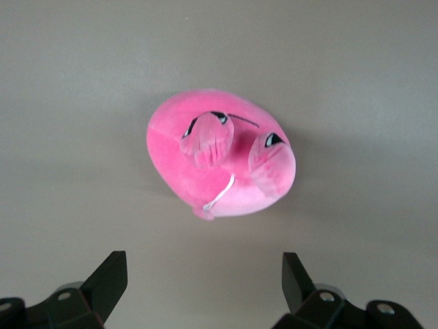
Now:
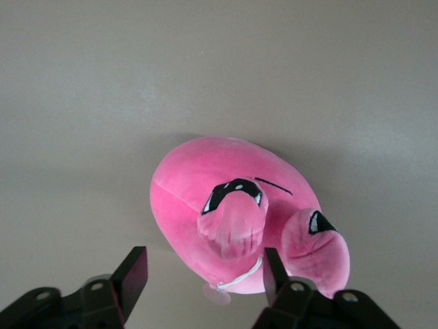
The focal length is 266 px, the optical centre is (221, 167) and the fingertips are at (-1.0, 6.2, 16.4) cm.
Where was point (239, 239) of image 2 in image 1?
[206, 145]
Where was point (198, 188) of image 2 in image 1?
[182, 125]
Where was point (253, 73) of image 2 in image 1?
[233, 35]
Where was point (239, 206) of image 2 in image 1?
[206, 122]
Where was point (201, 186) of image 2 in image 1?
[184, 123]
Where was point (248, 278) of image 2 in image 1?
[226, 195]
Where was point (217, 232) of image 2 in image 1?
[192, 146]
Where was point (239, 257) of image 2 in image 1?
[209, 163]
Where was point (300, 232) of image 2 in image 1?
[258, 147]
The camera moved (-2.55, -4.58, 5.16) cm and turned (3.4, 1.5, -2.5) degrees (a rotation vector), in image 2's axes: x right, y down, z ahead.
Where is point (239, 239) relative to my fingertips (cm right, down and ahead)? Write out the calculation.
Same point in image 1: (206, 145)
Lens distortion: small
Corrected for the turn = (206, 145) rotated by (-3.4, -1.5, 2.5) degrees = (200, 160)
Shift in y = 160 - 239 = -79 px
Pixels from centre = 160 - 167 = -7 px
Depth = (focal length · move down - pixels from centre · move ahead) / shift = (266 · (-4.58) - (-7) · 5.16) / (-79) = (-1218.28 - (-36.12)) / (-79) = -1182.16 / (-79) = 15.0 cm
Right of the camera = (x - centre x) · depth / focal length = (239 - 221) · 15.0 / 266 = 1.0 cm
Down from the camera = (y - centre y) · depth / focal length = (239 - 167) · 15.0 / 266 = 4.1 cm
From the fingertips = (right, down, depth) - fingertips = (1.0, 4.1, 15.0) - (-1.0, 6.2, 16.4) = (2.0, -2.1, -1.4) cm
Between the fingers? no
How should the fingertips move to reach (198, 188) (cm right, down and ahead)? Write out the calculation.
Same point in image 1: (182, 125)
Lens distortion: small
Corrected for the turn = (182, 125) rotated by (-3.4, -1.5, 2.5) degrees = (177, 139)
Shift in y = 139 - 188 = -49 px
Pixels from centre = 139 - 167 = -28 px
Depth = (focal length · move down - pixels from centre · move ahead) / shift = (266 · (-4.58) - (-28) · 5.16) / (-49) = (-1218.28 - (-144.48)) / (-49) = -1073.8 / (-49) = 21.9 cm
Right of the camera = (x - centre x) · depth / focal length = (198 - 221) · 21.9 / 266 = -1.9 cm
Down from the camera = (y - centre y) · depth / focal length = (188 - 167) · 21.9 / 266 = 1.7 cm
From the fingertips = (right, down, depth) - fingertips = (-1.9, 1.7, 21.9) - (-1.0, 6.2, 16.4) = (-0.9, -4.5, 5.5) cm
Between the fingers? no
